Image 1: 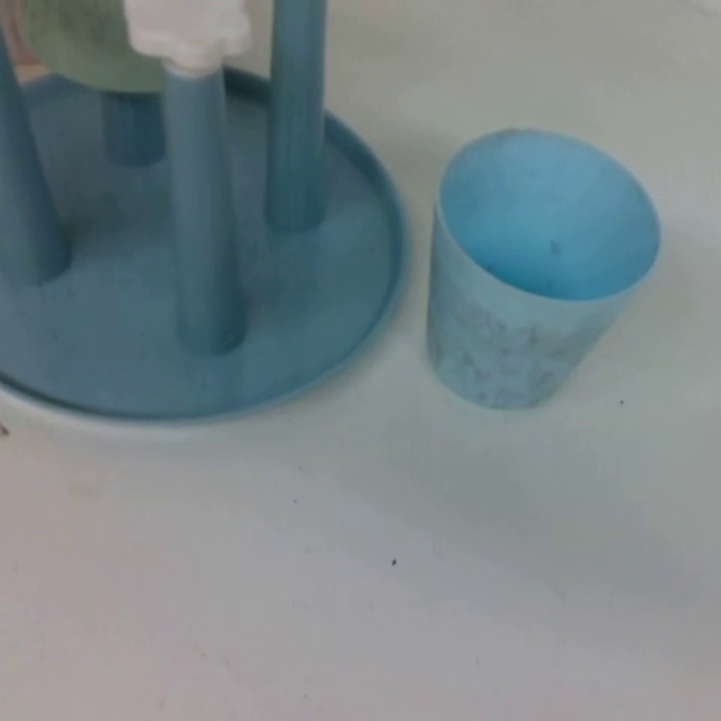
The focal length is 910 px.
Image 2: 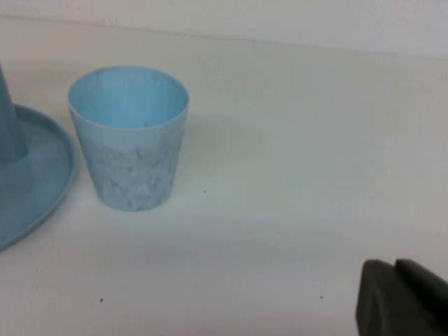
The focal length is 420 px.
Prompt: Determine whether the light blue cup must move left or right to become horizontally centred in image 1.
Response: left

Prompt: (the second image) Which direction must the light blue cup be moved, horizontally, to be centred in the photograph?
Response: right

